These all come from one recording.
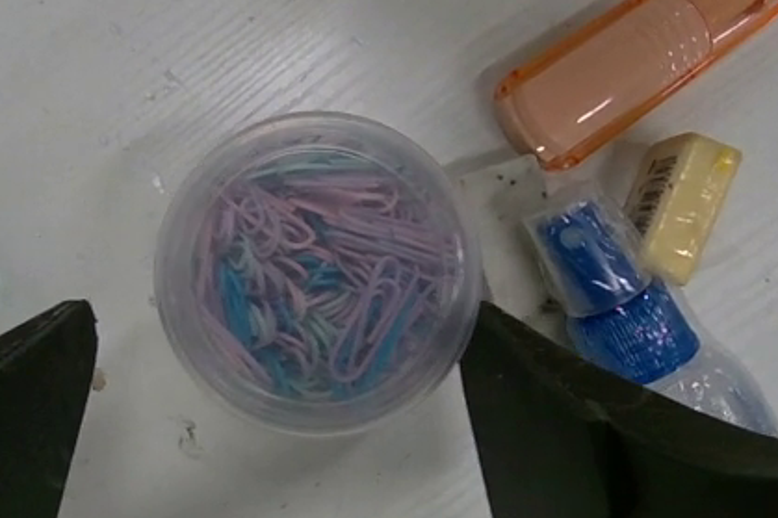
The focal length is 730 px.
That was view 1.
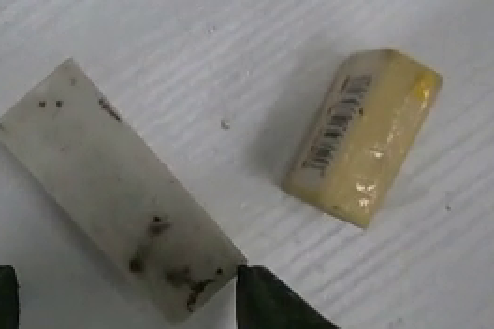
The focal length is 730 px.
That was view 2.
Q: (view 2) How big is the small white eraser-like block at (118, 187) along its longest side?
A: 5.7 cm
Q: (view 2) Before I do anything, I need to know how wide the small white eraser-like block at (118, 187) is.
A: 2.2 cm
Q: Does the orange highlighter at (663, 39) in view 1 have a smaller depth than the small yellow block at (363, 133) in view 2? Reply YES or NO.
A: NO
